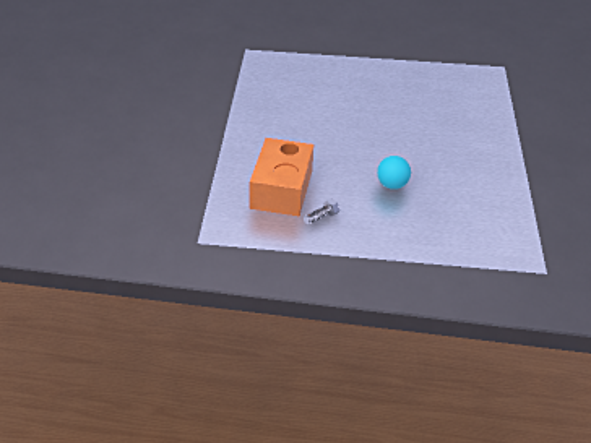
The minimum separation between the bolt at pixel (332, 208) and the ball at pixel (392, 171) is 7.1 cm.
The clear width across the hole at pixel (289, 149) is 2.4 cm.
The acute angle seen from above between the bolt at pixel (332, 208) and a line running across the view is 38 deg.
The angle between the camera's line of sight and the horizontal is 43 deg.
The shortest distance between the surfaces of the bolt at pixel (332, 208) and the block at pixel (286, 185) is 1.1 cm.
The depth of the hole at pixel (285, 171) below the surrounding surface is 0.3 cm.
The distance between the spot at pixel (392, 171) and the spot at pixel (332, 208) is 9.2 cm.
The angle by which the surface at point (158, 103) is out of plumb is 90 deg.
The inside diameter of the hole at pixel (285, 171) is 3.2 cm.
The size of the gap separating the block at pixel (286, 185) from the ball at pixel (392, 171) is 8.4 cm.
